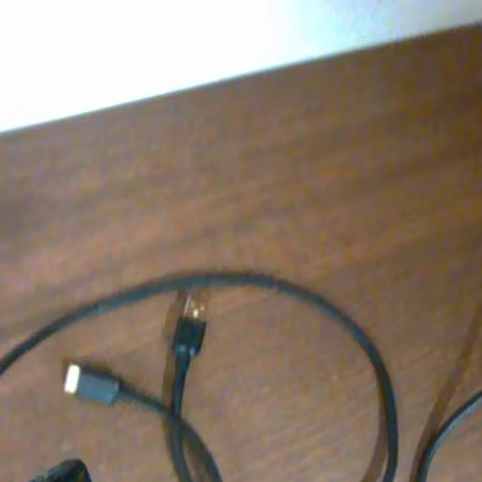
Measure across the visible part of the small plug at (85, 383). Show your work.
Real size: about 2.7 cm
Endpoints: (65, 377), (117, 393)
Size in pixels = sqrt((117 - 65)^2 + (393 - 377)^2) = 54 px
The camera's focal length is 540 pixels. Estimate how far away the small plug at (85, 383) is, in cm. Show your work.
Distance = focal length * real size / size in pixels = 540 * 2.7 / 54 = 27.0 cm
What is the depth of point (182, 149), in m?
0.333
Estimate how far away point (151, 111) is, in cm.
33.6
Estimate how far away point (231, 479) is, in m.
0.282
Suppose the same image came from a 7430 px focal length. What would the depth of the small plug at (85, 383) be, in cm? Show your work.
Distance = focal length * real size / size in pixels = 7430 * 2.7 / 54 = 371.5 cm
